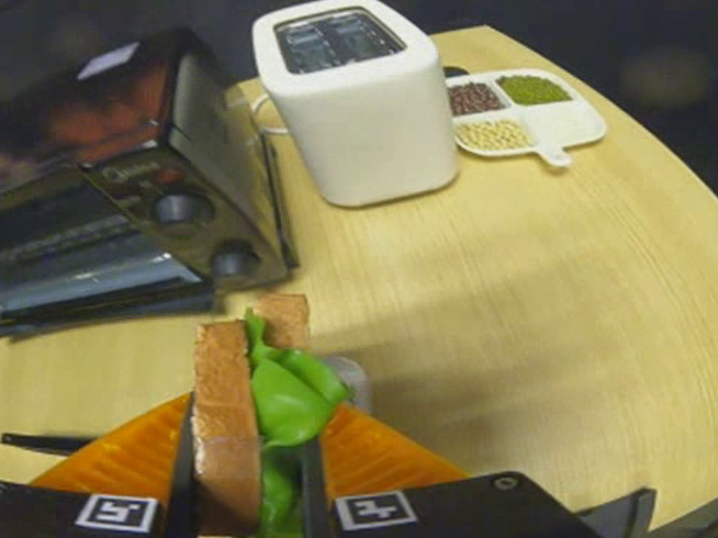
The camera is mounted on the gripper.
The real-world distance between the orange ridged plate seen at x=124, y=455 and the round wooden table seen at x=531, y=308 is approximately 0.268 m.
The camera's distance to the white slot toaster seen at x=356, y=97 comes out to 0.283 m.
Comparing the round wooden table seen at x=531, y=308 with the sandwich seen at x=226, y=399, the nearer to the camera is the sandwich.
Relative to the camera, the orange ridged plate seen at x=124, y=455 sits at a depth of 0.093 m.
